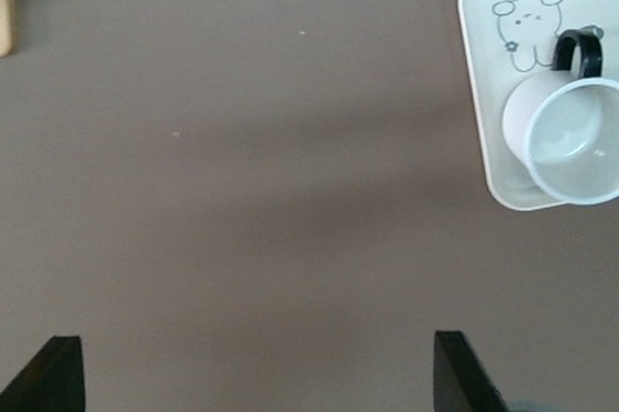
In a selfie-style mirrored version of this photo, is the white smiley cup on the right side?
No
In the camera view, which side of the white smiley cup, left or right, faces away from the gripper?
Right
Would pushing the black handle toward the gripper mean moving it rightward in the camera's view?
No
